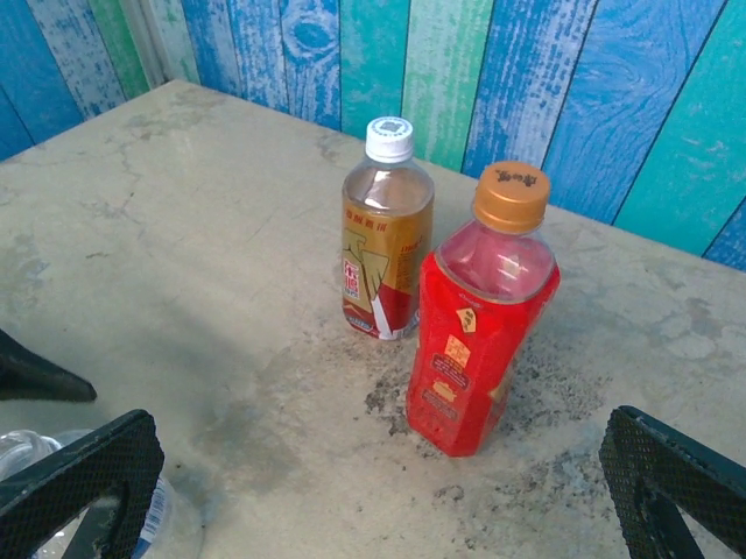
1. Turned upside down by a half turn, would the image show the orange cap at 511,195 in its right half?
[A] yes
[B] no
B
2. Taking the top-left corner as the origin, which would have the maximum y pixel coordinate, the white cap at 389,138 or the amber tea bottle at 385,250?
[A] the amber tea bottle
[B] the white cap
A
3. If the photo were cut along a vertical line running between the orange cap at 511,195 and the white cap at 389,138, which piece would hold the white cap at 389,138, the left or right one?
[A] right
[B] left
B
